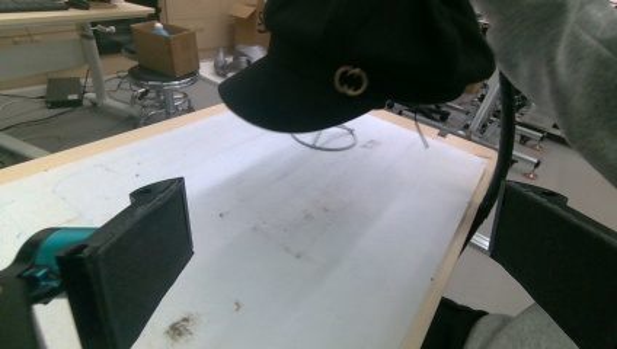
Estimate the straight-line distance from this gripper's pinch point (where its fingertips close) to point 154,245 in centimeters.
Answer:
6.2

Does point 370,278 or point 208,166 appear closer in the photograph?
point 370,278

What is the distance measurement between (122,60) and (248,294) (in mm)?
2687

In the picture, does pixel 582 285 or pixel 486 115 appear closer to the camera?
pixel 582 285

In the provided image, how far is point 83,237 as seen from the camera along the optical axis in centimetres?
6.5

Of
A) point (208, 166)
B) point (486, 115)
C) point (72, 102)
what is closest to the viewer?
point (208, 166)

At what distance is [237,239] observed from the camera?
38.6cm

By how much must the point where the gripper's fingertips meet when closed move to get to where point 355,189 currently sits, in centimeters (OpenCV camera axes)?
(6.6, 1.7, 39.5)

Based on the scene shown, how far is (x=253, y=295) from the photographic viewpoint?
32.6cm

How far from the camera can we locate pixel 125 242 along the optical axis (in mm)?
60

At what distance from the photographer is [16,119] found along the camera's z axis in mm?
1761

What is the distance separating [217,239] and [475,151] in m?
0.580

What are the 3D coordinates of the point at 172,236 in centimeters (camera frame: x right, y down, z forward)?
(-3.4, 1.5, 7.8)

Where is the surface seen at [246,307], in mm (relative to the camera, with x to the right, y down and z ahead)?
(-62, 133, 314)

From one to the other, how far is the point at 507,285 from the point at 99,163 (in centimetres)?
147.4

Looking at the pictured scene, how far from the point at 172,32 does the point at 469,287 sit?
1.696 meters

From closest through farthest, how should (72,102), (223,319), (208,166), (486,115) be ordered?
(223,319) < (208,166) < (72,102) < (486,115)

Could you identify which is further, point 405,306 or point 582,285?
point 405,306

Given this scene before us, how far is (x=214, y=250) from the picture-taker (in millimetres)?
368

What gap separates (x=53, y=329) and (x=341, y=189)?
1.229ft

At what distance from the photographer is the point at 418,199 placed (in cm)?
51.0

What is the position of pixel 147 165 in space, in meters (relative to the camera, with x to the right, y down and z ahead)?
(-0.250, -0.015, 0.489)

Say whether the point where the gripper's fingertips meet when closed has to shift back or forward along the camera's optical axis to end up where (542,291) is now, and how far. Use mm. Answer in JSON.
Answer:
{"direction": "back", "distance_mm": 43}

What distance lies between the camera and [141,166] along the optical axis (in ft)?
1.590

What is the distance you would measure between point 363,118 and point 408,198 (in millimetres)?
306

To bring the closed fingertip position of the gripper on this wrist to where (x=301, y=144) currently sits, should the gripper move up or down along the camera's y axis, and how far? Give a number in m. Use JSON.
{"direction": "up", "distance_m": 0.065}

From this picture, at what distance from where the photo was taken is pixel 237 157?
1.777ft
